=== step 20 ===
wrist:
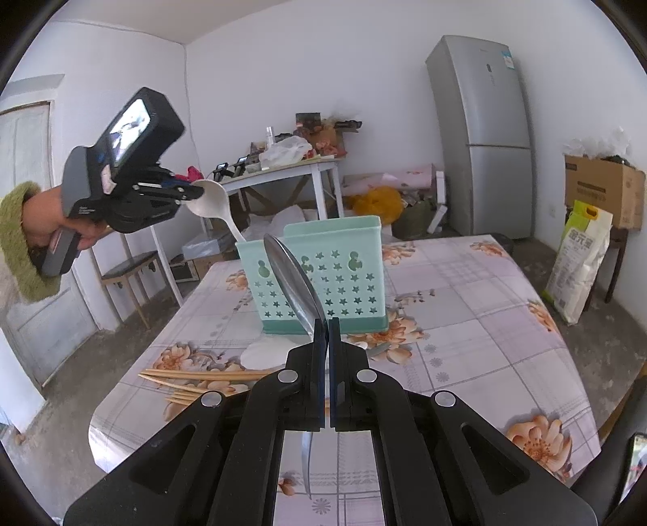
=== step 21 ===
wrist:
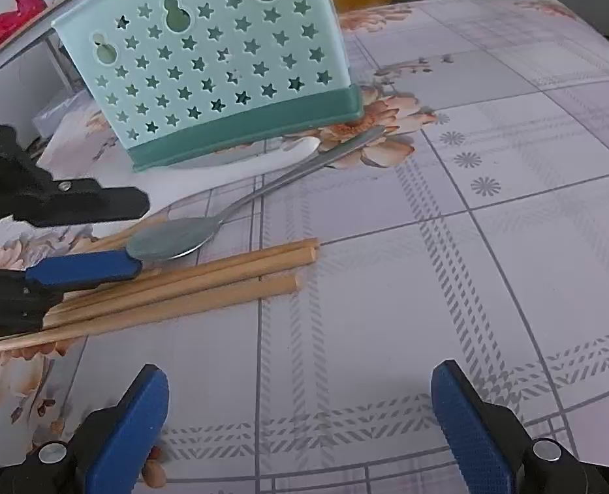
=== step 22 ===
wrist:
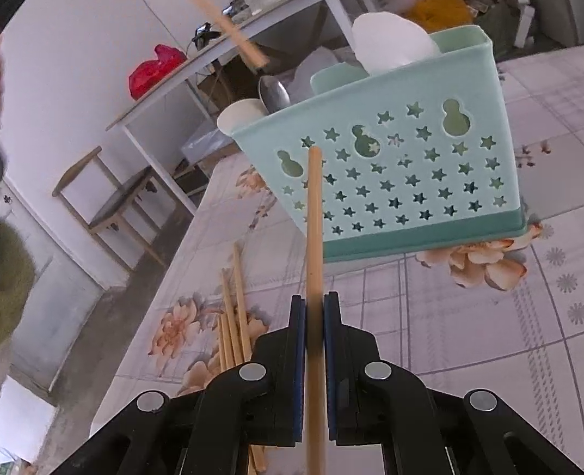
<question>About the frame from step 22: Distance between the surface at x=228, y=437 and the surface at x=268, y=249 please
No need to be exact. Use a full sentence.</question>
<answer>Measured in 3D, the distance from the surface at x=228, y=437 to the surface at x=268, y=249 is 1 foot.</answer>
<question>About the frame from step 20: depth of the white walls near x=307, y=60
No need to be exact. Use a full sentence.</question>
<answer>Measured from the camera, the white walls near x=307, y=60 is 6 feet away.</answer>
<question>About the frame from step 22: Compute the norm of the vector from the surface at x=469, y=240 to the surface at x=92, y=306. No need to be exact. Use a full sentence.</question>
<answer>The vector from the surface at x=469, y=240 to the surface at x=92, y=306 has a length of 7 feet.</answer>
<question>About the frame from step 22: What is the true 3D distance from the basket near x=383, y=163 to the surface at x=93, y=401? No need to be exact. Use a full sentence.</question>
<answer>distance from the basket near x=383, y=163 to the surface at x=93, y=401 is roughly 5 feet</answer>
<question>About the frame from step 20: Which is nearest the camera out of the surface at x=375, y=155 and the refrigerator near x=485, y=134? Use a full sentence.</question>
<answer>In the depth comparison of the surface at x=375, y=155 and the refrigerator near x=485, y=134, the closer one is the refrigerator near x=485, y=134.</answer>
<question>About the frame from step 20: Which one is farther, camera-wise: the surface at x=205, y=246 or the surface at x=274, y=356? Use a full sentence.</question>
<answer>Checking the surface at x=205, y=246 against the surface at x=274, y=356, the farther from the camera turns out to be the surface at x=205, y=246.</answer>
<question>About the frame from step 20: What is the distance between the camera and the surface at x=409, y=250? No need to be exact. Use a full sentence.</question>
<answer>The surface at x=409, y=250 lies at roughly 2 feet from the camera.</answer>
